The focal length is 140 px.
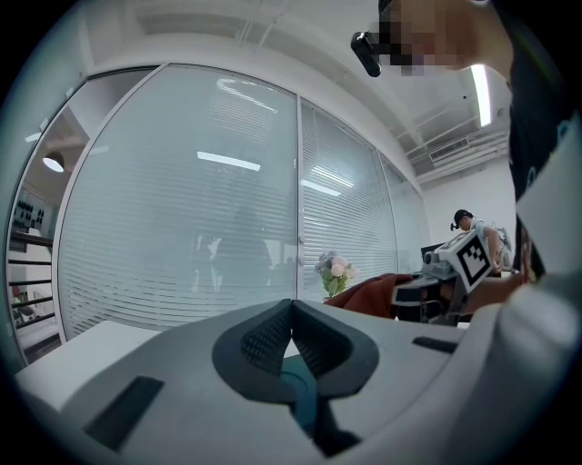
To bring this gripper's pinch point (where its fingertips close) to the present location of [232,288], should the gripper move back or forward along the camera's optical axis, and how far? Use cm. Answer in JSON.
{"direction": "forward", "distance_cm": 35.8}

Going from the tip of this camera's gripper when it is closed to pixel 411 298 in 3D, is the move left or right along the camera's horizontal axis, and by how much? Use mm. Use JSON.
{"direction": "right", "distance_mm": 154}

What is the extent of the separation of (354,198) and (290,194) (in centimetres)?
51.4

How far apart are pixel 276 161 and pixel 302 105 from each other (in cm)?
69.0

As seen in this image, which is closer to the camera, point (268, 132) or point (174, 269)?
point (174, 269)

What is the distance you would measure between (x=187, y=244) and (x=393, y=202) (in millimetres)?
1709

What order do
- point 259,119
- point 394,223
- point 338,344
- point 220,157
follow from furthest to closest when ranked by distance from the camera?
point 394,223
point 259,119
point 220,157
point 338,344

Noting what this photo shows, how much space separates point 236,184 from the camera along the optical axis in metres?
0.534

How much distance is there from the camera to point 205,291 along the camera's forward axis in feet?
1.388

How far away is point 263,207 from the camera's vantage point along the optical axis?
1.886 feet

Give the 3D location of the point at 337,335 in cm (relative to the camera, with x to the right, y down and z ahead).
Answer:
(2.6, 5.8, 6.4)

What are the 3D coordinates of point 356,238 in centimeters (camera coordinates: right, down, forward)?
(43.0, 3.7, 84.0)

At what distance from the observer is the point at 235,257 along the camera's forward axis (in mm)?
493

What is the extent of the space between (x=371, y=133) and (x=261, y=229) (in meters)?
1.946

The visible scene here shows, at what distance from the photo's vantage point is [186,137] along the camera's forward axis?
1.464ft

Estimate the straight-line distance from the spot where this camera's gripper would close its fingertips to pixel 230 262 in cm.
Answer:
44.1

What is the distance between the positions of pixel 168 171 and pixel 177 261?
0.352 m

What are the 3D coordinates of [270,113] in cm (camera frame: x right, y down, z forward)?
(-12.3, -73.0, 68.1)

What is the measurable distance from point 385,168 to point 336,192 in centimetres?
108.6

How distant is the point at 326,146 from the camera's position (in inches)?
33.93

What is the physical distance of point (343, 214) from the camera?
2.650ft

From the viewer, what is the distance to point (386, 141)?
166.4cm

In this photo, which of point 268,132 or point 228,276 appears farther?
point 268,132

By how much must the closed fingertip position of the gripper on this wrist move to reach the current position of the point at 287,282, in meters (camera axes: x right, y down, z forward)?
(-0.020, 0.163, 0.460)

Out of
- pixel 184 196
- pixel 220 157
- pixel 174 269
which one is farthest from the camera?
pixel 220 157

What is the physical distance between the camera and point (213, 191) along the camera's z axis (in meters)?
0.485

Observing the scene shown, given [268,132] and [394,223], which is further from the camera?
[394,223]
